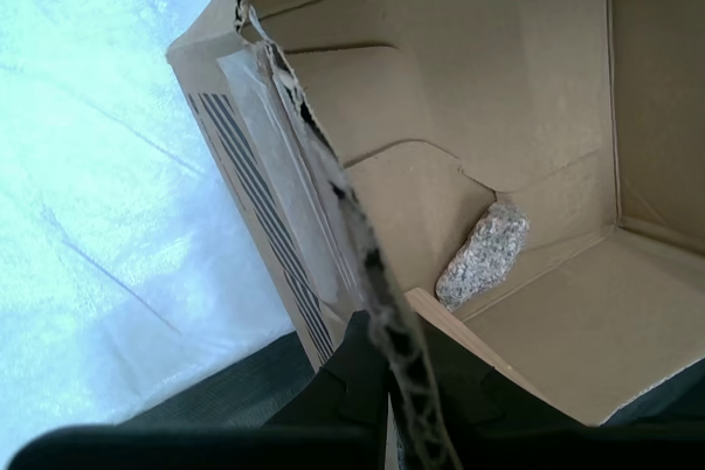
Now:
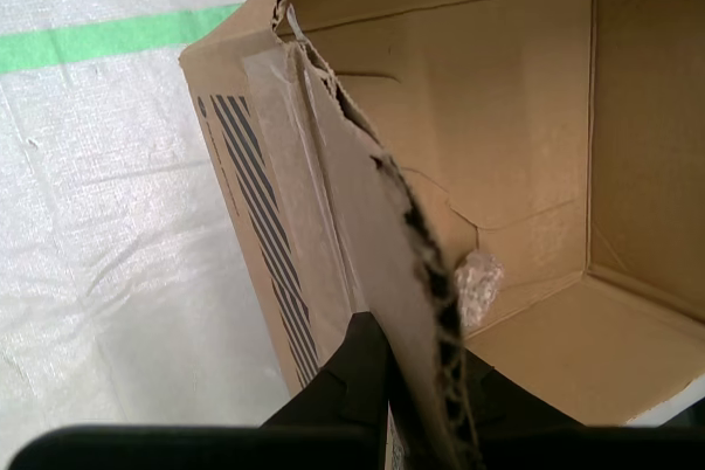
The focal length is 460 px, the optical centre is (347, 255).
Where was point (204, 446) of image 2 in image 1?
on the gripper
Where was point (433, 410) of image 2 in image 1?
on the gripper
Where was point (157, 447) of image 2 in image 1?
on the gripper
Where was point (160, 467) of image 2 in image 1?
on the gripper
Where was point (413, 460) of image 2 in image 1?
on the gripper
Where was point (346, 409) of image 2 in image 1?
on the gripper
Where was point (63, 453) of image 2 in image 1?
on the gripper
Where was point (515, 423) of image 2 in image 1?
on the gripper
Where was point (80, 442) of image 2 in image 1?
on the gripper
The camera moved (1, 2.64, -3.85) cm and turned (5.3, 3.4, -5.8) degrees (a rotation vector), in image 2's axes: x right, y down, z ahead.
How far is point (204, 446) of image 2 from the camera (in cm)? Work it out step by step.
In image 1: it moves with the camera, so can't triangulate
Depth by eye: about 3.4 cm
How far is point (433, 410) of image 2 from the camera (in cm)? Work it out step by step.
In image 1: it moves with the camera, so can't triangulate
Depth by eye: about 7.1 cm
